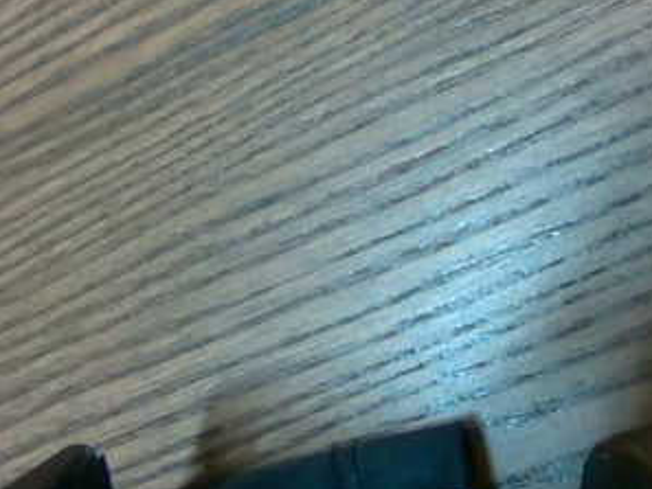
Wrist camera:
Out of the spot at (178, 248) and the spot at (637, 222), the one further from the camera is the spot at (178, 248).
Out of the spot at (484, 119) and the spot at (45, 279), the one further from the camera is the spot at (45, 279).
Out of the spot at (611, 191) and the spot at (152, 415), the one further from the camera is the spot at (152, 415).
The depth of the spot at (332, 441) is 11 cm.
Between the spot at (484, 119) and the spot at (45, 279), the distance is 9 cm.
